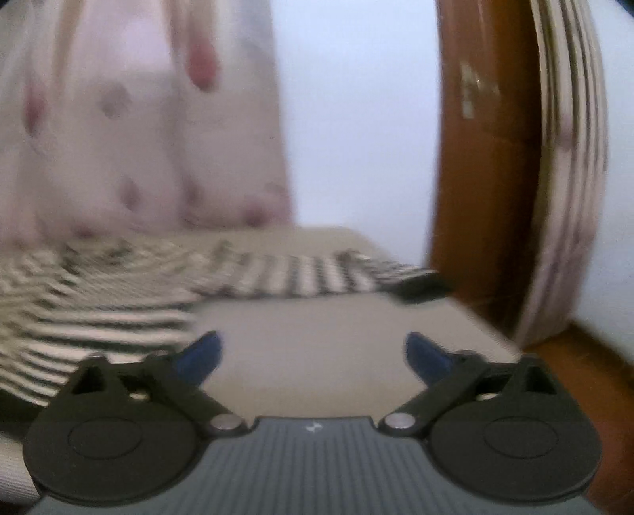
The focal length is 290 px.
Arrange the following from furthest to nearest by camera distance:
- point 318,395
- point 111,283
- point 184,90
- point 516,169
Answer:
point 516,169 > point 184,90 > point 111,283 > point 318,395

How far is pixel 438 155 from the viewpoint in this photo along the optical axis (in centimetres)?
76.1

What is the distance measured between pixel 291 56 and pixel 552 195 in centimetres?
95.5

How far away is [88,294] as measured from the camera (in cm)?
35.2

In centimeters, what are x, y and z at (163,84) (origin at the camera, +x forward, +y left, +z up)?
(50.2, 32.8, 39.3)

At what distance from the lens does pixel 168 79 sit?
49.9cm

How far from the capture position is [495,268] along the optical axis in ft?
3.353

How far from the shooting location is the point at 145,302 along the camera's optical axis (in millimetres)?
355

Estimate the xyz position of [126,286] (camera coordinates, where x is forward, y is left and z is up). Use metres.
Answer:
(0.384, 0.283, -0.035)

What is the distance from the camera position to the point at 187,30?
439 millimetres

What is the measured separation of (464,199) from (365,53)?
54.7cm

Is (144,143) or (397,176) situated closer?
(144,143)

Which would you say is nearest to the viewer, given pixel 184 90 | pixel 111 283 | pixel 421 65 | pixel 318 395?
pixel 318 395

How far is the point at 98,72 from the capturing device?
427 millimetres

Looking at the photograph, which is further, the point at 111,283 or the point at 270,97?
the point at 270,97

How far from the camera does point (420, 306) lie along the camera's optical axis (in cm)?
38.9

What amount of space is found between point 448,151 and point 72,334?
0.958 meters

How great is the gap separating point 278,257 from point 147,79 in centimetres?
50.3

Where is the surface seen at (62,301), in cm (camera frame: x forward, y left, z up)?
(32.7, 38.2, -5.9)

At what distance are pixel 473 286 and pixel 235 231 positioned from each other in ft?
2.950

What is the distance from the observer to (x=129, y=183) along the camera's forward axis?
577mm

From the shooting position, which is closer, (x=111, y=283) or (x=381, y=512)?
(x=381, y=512)

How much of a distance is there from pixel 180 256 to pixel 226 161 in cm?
24.6
